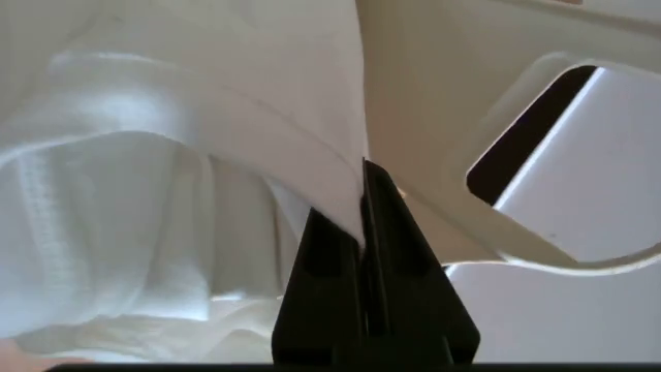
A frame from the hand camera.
* **distance camera to the point at (630, 279):** 0.474 metres
* **farther of the point at (553, 142) and the point at (625, 168):** the point at (553, 142)
* **estimated depth of the point at (590, 222):** 0.529 metres
